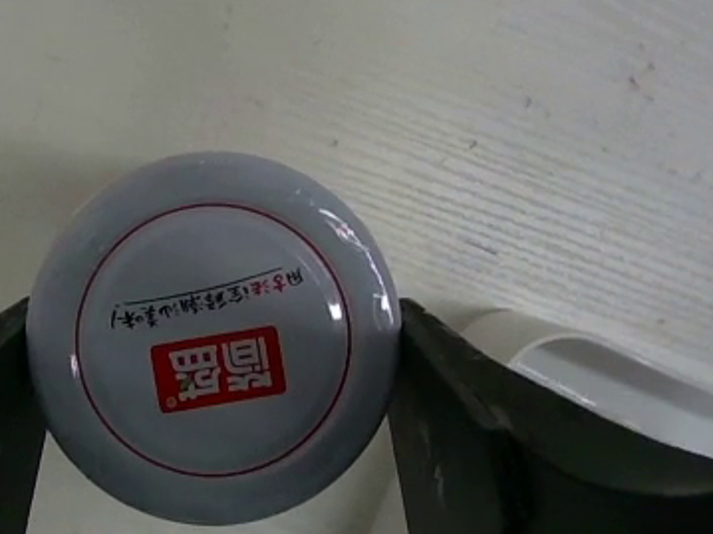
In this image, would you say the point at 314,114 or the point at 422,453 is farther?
the point at 314,114

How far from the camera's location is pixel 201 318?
0.121 metres

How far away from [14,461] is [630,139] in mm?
190

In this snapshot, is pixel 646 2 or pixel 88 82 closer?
pixel 88 82

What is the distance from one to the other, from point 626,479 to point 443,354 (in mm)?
48

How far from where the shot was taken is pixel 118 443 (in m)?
0.120

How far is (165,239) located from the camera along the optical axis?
120 mm

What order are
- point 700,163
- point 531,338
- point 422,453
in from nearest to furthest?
point 422,453
point 531,338
point 700,163

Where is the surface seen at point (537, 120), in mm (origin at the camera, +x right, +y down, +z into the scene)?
(51, -43, 230)

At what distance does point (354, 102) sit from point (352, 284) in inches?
4.21

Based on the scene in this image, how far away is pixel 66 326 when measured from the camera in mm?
119

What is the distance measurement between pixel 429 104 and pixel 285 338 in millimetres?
120

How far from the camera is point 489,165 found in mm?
229

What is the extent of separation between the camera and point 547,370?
0.232 metres

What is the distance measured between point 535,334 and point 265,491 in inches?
3.78

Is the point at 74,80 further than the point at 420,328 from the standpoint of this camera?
Yes

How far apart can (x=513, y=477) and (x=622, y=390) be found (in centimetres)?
17.1

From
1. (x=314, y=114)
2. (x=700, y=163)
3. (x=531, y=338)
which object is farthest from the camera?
(x=700, y=163)

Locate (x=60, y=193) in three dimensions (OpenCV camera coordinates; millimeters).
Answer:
(-82, -20, 206)

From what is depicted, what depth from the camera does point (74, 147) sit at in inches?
8.11

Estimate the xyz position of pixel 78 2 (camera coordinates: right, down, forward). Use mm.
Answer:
(-77, -73, 203)

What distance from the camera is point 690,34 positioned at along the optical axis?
0.237 metres

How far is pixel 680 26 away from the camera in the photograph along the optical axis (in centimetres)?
23.7
